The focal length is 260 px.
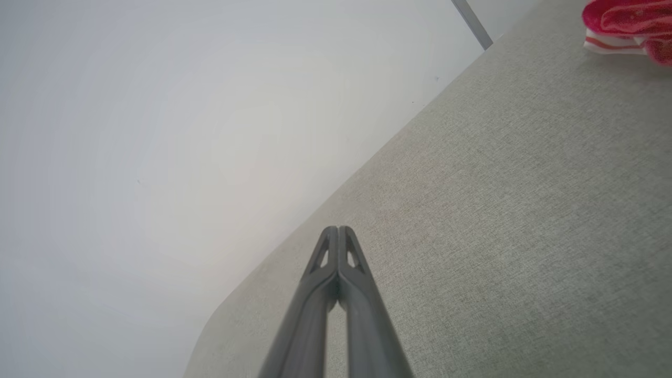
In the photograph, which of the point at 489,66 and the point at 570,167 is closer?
the point at 570,167

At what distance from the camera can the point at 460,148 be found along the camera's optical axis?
10.71 inches

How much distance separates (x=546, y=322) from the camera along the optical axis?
0.462 ft

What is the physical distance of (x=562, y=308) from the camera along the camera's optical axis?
13.9 cm

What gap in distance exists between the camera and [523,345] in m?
0.14

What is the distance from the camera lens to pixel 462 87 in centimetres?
34.7

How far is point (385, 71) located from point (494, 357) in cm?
54.9

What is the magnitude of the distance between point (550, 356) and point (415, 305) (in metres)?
0.09

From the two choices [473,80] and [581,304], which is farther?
[473,80]

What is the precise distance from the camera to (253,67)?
0.52m

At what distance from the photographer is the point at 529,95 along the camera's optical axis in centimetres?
24.0

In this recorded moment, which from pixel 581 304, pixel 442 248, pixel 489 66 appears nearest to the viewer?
pixel 581 304

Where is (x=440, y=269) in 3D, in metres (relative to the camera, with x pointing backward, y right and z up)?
(-0.206, 0.083, -0.048)

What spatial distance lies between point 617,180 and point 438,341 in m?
0.15

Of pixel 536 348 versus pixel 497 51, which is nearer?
pixel 536 348

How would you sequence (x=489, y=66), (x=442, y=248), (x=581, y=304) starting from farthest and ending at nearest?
1. (x=489, y=66)
2. (x=442, y=248)
3. (x=581, y=304)

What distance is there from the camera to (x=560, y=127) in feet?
0.64

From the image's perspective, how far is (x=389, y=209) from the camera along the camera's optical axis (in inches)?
11.90

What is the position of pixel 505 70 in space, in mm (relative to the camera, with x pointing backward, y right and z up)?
(-295, 197, 161)

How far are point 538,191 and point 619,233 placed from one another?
0.05 meters

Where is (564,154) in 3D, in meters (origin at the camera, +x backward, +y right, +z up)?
(-0.182, 0.165, 0.039)

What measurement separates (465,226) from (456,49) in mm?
497

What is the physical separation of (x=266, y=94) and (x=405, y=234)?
0.44 meters
